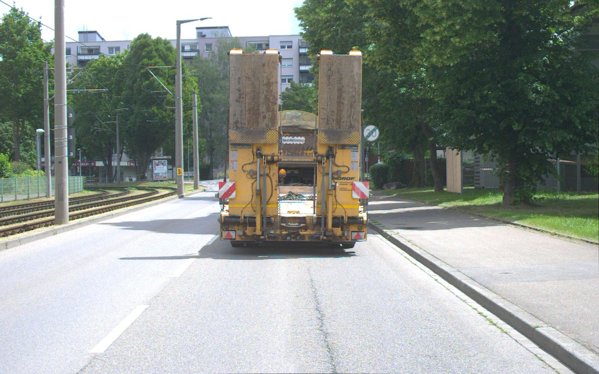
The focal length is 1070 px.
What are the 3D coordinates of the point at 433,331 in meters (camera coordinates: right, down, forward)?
(1.28, 1.39, 10.10)

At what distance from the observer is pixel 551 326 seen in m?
9.69

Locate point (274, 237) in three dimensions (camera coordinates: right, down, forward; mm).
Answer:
(-387, 897, 17806)

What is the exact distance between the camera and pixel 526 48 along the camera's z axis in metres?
30.3

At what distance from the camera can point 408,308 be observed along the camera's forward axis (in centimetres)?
1184

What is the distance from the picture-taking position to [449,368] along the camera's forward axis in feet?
27.2

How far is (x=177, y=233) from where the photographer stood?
79.8 ft

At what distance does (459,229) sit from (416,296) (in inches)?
431

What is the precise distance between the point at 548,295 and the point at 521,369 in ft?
12.5

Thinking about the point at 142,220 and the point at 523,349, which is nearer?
the point at 523,349

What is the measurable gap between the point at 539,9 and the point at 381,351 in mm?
23390

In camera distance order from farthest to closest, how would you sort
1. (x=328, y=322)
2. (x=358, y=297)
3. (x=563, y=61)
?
(x=563, y=61) > (x=358, y=297) > (x=328, y=322)

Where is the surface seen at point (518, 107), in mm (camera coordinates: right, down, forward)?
(6063, -2047, 29300)

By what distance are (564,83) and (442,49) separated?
3752 mm

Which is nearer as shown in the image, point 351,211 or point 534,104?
point 351,211

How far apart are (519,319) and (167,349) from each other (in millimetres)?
3485

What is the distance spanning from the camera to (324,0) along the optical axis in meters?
54.2

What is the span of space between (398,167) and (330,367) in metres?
53.1

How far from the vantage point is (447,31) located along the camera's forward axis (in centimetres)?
2794

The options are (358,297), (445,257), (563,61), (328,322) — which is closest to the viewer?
(328,322)

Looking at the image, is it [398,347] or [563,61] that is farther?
[563,61]

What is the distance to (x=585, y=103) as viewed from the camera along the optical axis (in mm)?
29230

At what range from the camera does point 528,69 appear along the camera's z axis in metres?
29.3
